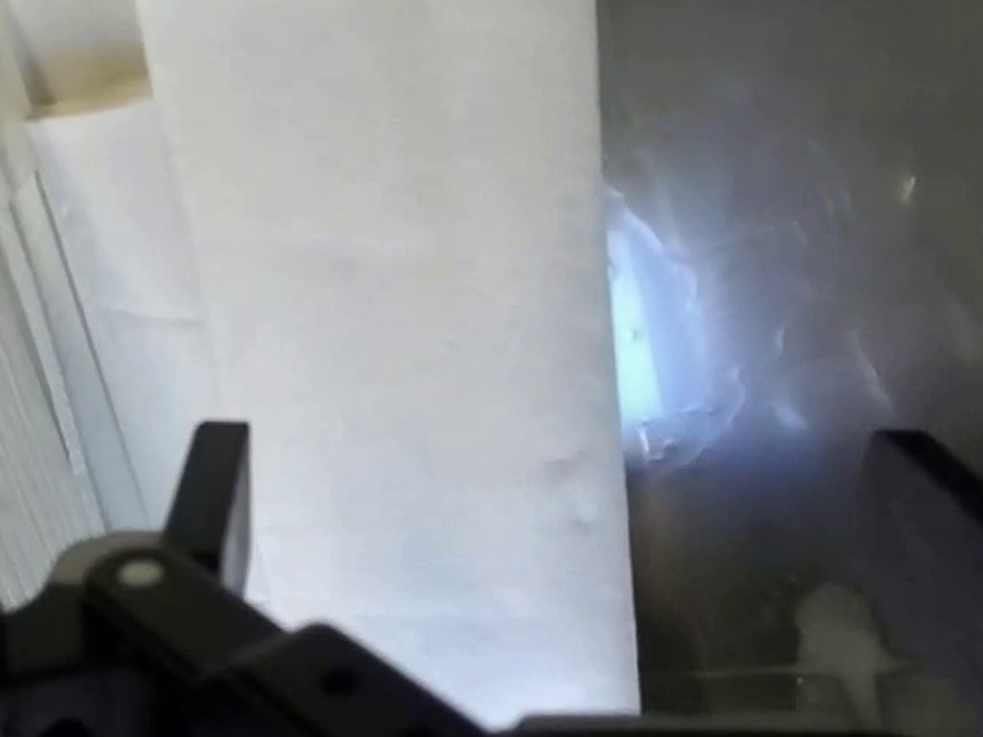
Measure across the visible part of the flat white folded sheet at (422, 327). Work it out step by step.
True size ≈ 7.9 cm
Edges: (216, 349), (607, 308)
Apparent size = sqrt((607 - 216)^2 + (349 - 308)^2) = 393 px
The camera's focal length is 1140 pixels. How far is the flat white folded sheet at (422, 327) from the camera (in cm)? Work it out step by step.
Depth = focal length * true size / apparent size = 1140 * 7.9 / 393 = 22.9 cm
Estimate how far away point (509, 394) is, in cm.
23.1
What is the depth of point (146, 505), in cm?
27.8
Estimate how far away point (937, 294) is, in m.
0.407
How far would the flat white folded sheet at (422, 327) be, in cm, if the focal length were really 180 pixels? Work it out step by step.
Depth = focal length * true size / apparent size = 180 * 7.9 / 393 = 3.6 cm
